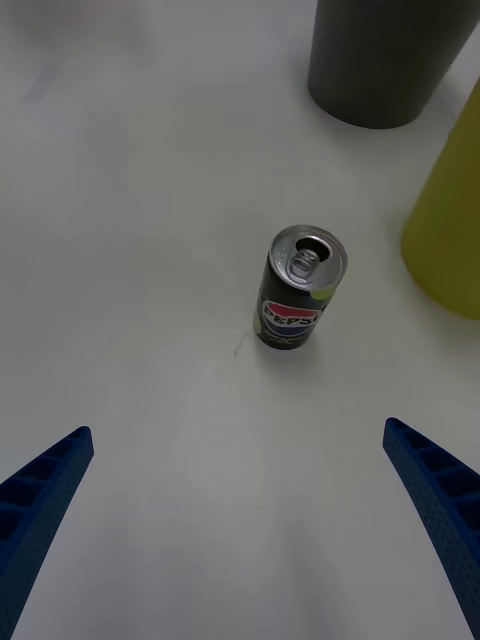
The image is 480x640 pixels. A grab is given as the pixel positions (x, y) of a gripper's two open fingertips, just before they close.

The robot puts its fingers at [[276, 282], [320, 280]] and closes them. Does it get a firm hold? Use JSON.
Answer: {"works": false, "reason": "too_narrow"}

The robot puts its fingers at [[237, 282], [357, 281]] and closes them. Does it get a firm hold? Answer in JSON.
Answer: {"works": true}

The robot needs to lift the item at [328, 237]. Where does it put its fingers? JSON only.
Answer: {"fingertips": [[250, 261], [346, 301]]}

